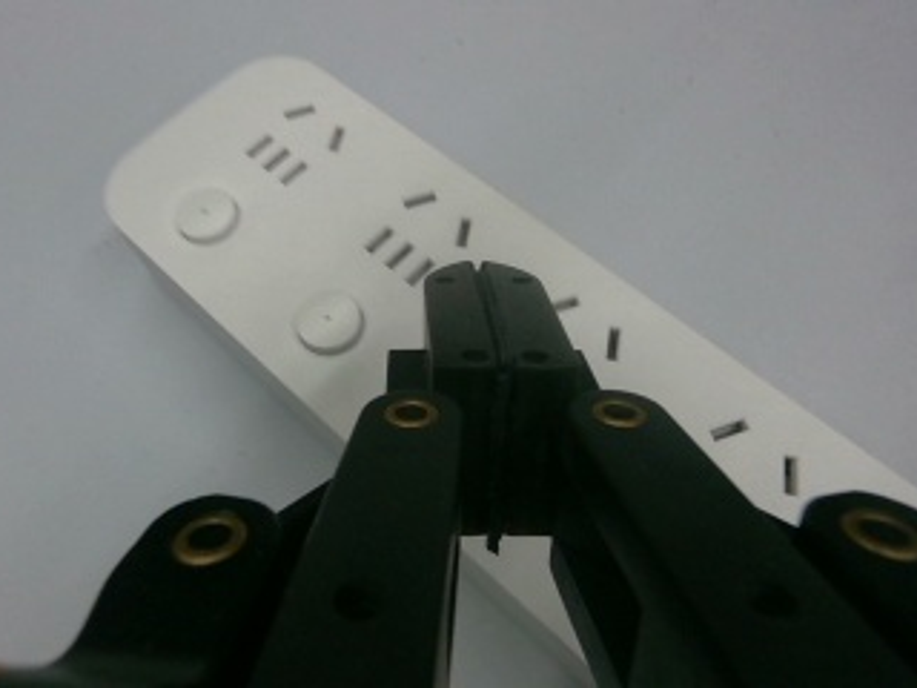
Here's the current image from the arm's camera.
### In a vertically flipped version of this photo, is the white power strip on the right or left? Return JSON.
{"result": "left"}

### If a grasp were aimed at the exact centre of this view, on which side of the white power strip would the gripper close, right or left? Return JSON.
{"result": "right"}

